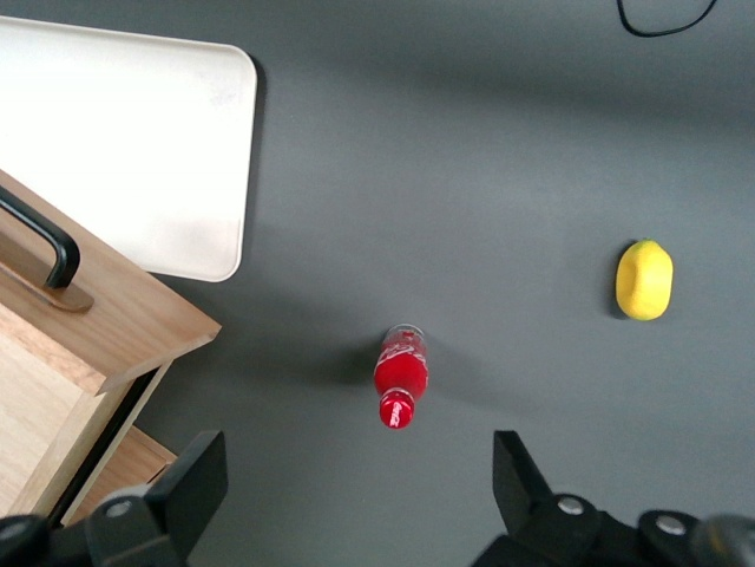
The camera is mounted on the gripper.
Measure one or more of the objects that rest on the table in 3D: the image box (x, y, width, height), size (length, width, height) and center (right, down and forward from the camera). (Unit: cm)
- red coca-cola bottle: [374, 324, 54, 105]; [4.6, 3.9, 18.8]; [2.5, 8.0, 45.2] cm
- yellow lemon: [616, 240, 58, 80]; [8.0, 4.3, 5.0]; [28.2, -0.6, 48.2] cm

